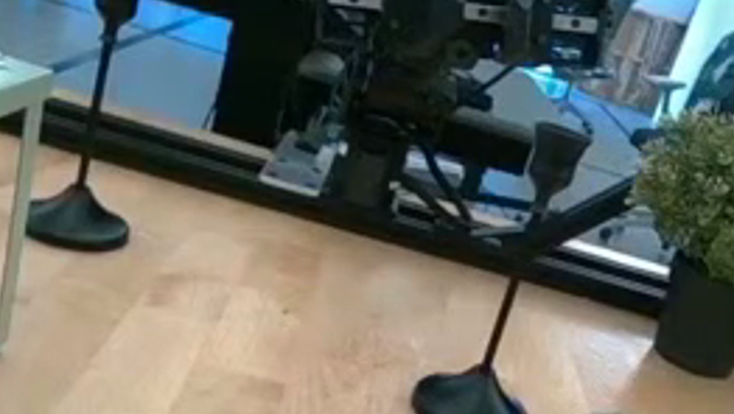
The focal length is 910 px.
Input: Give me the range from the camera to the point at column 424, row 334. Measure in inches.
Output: 23.5
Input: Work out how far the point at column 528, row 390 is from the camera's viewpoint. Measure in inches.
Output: 21.9
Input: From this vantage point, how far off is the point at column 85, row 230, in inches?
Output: 23.3
